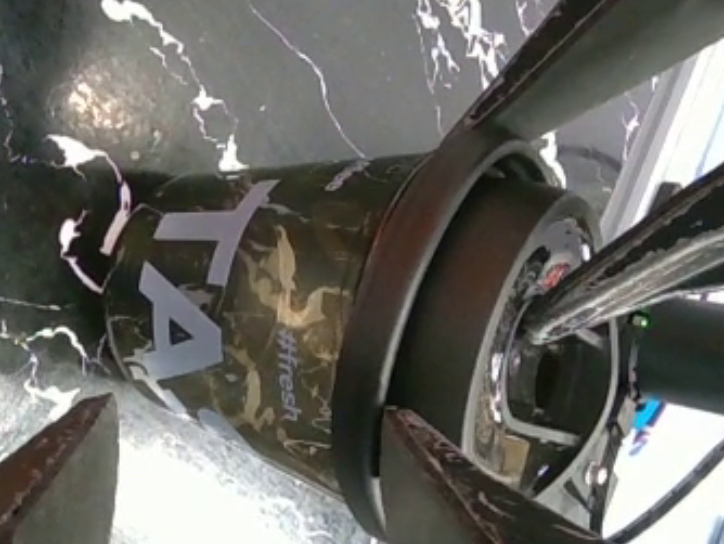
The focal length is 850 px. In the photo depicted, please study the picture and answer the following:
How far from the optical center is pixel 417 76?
319 millimetres

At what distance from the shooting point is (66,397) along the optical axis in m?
0.209

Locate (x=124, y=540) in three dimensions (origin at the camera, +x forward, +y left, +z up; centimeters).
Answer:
(23.2, 6.8, -7.7)

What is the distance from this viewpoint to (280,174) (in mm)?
193

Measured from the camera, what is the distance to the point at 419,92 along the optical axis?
0.322 m

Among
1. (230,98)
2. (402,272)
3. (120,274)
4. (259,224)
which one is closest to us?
(402,272)

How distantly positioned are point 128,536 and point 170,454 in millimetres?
26

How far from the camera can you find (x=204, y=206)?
0.194 meters

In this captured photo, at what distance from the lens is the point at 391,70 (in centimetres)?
30.5

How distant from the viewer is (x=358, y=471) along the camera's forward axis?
0.153 metres

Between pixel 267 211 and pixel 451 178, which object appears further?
pixel 267 211

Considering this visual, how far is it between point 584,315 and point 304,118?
0.434 ft

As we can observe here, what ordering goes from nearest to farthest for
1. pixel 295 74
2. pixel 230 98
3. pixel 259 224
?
pixel 259 224, pixel 230 98, pixel 295 74

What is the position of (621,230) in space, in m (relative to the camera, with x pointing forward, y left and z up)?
(0.509, -0.148, 0.023)

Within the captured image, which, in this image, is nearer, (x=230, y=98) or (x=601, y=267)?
(x=601, y=267)

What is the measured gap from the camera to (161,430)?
0.781 ft

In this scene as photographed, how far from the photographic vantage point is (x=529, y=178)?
0.585 ft

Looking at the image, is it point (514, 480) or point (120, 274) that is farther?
point (120, 274)

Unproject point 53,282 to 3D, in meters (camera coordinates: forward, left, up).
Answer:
(0.202, 0.076, -0.003)

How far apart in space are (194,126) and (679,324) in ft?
1.147

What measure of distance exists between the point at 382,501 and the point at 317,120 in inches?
6.18

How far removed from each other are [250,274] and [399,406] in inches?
1.74

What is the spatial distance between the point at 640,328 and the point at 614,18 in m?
0.371
